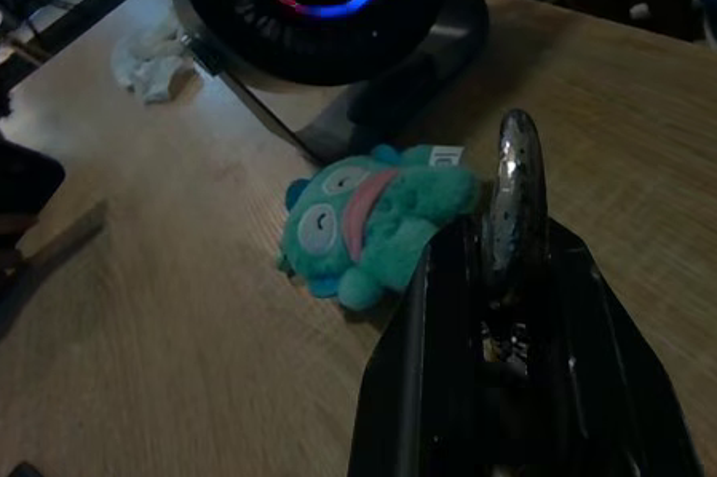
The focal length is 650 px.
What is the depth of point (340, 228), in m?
0.270
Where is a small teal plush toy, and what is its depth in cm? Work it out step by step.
Position in the image: (364, 217)
Edges: (308, 284), (425, 145)
Apparent size = √((425 - 308)² + (284 - 145)²) = 182 px
Real size ≈ 8.2 cm
Depth = focal length · real size / apparent size = 650 · 8.2 / 182 = 29.3 cm
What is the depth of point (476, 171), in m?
0.311
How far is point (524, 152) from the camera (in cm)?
8.8
